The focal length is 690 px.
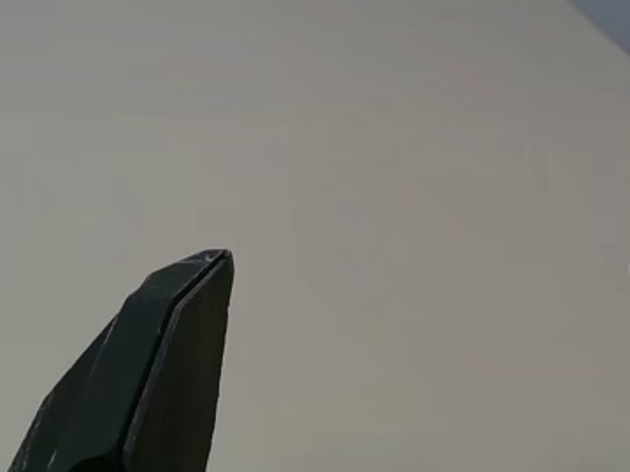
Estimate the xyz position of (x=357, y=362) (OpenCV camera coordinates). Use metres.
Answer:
(0.015, 0.044, 0.242)

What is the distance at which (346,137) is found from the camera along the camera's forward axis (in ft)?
1.252

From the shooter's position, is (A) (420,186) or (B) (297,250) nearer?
(B) (297,250)

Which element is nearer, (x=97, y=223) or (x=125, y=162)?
(x=97, y=223)

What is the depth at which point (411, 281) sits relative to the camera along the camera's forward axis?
0.279 m

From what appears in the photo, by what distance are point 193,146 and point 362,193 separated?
0.096 meters

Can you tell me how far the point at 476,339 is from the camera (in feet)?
0.824

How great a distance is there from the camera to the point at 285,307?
0.870ft

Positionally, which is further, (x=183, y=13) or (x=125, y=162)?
(x=183, y=13)

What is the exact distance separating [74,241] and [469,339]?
167mm

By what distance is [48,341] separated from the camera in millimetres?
251

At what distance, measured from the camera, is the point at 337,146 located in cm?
37.2

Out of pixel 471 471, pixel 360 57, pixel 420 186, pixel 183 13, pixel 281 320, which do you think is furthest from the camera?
pixel 183 13

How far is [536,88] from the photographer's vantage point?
44.5cm

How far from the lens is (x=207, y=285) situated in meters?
0.108

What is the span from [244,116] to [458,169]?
12.7 cm

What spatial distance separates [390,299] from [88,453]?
0.665ft

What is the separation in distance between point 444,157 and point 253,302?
149 mm

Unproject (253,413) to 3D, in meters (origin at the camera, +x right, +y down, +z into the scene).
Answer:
(-0.019, 0.057, 0.224)

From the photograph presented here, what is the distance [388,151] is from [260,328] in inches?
5.90

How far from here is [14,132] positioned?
38.0cm

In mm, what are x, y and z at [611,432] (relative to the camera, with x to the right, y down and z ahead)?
(96, 64, 215)

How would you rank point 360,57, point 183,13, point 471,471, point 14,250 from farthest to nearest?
1. point 183,13
2. point 360,57
3. point 14,250
4. point 471,471
